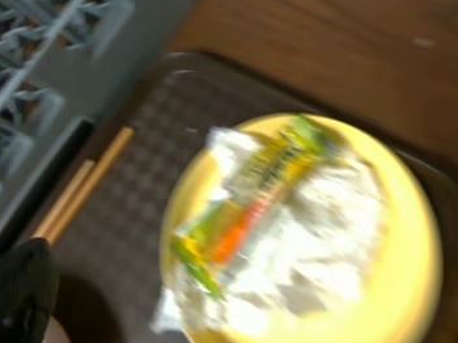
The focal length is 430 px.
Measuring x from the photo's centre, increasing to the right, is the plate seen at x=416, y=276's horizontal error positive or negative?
positive

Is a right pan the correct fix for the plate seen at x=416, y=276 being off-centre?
yes

